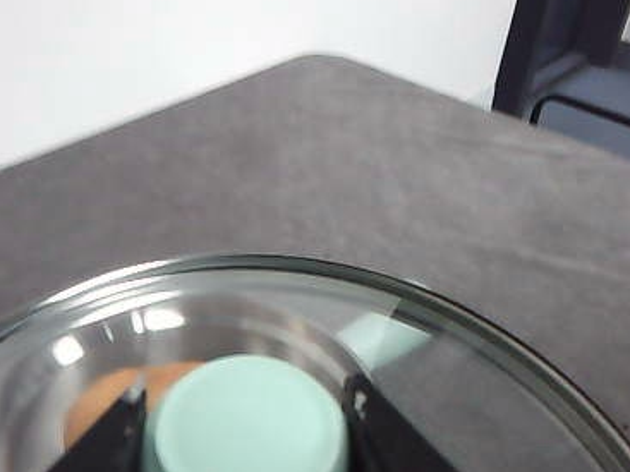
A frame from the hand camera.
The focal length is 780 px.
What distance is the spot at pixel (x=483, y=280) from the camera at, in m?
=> 0.638 meters.
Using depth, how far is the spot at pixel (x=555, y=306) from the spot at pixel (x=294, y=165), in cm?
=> 27.1 centimeters.
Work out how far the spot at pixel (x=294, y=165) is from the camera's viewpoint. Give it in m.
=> 0.754 meters.
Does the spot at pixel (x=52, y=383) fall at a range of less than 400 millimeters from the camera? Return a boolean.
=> True
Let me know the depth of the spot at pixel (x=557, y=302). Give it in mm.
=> 627 millimeters.
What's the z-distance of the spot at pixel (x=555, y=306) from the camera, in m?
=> 0.624 meters.
